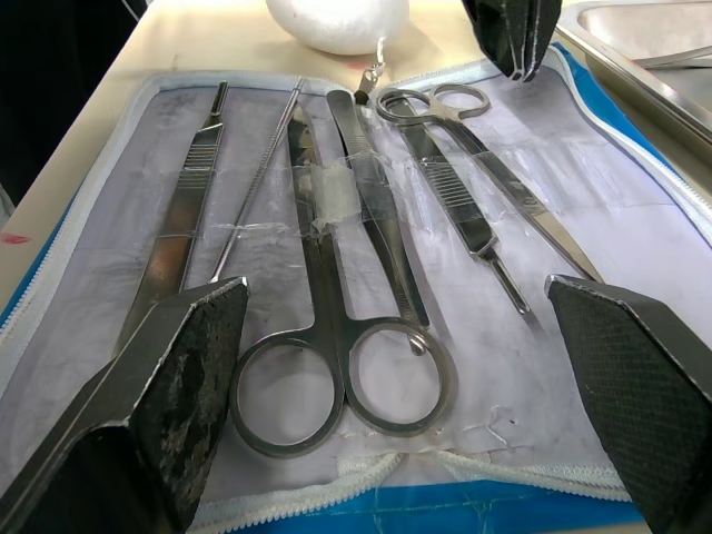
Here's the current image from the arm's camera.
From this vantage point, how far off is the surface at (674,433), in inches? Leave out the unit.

2.4

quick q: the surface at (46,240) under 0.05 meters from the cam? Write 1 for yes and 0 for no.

0

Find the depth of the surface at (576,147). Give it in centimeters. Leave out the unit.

14.4

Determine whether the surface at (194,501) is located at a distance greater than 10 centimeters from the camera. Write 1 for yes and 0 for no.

0

